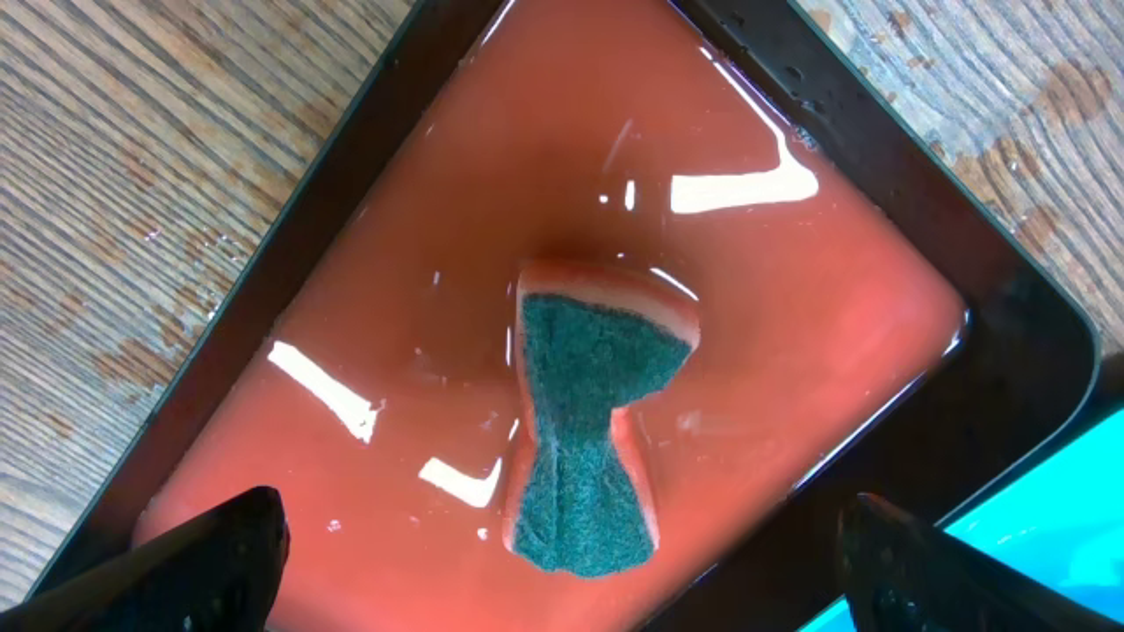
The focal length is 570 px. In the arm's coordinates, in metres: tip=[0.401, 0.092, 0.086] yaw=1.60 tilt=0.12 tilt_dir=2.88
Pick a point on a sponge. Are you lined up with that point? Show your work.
Sponge: at (606, 325)
Where the gripper would land: (553, 367)
Error right in the picture ≈ 0.014 m
Error up in the picture ≈ 0.013 m
Picture right, in the arm's axes = (cos(yaw), sin(yaw)) = (cos(1.60), sin(1.60)) = (-0.029, 1.000)
Picture up, in the arm's axes = (-sin(yaw), cos(yaw)) = (-1.000, -0.029)
Move = error right × picture right + error up × picture up = 0.014 × (-0.029, 1.000) + 0.013 × (-1.000, -0.029) = (-0.013, 0.014) m
New position = tip + move = (0.401, 0.092) + (-0.013, 0.014) = (0.388, 0.106) m
Distance to move = √((-0.013)² + 0.014²) = 0.019 m
Lined up (within 0.02 m)? 0.019 < 0.02, so yes
